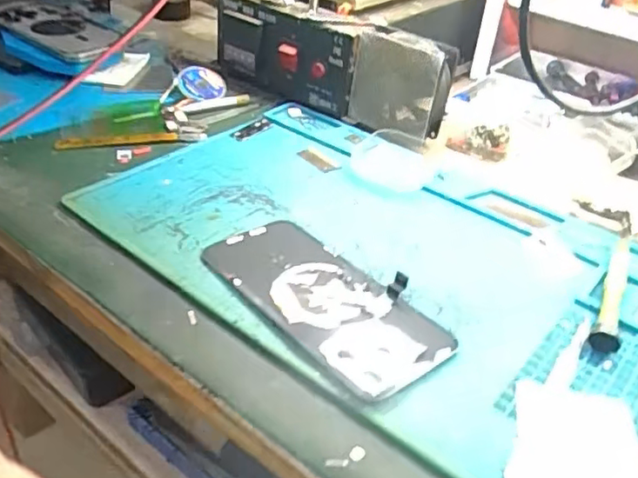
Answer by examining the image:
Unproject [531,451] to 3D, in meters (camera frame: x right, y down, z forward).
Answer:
(0.099, 0.099, 0.299)

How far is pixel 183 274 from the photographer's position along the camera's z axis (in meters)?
0.381

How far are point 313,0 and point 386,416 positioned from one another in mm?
378

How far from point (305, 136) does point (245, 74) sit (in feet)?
0.371

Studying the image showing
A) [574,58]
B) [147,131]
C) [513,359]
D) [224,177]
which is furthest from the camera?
[574,58]

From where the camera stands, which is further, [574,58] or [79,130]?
[574,58]

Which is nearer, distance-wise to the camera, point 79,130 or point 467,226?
point 467,226

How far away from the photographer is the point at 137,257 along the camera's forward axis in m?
0.391

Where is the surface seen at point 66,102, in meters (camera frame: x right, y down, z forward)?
(-0.217, -0.117, 0.530)

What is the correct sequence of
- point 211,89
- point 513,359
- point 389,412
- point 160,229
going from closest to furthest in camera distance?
point 389,412 < point 513,359 < point 160,229 < point 211,89

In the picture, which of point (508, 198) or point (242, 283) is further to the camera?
point (508, 198)

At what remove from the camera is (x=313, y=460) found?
0.287 metres

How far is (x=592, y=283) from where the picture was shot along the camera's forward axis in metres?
0.402

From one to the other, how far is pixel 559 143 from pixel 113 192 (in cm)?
37.3

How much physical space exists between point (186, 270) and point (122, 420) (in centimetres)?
16.9

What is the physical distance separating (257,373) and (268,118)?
0.293 metres

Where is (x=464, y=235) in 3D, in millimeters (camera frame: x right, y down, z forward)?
(100, -3, 436)

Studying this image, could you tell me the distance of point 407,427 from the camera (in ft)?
0.991

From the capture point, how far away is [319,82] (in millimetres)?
552

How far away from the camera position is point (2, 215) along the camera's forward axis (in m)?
0.419

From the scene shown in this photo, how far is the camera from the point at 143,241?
1.330ft

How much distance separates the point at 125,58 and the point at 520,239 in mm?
430

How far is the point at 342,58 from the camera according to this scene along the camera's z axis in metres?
0.531
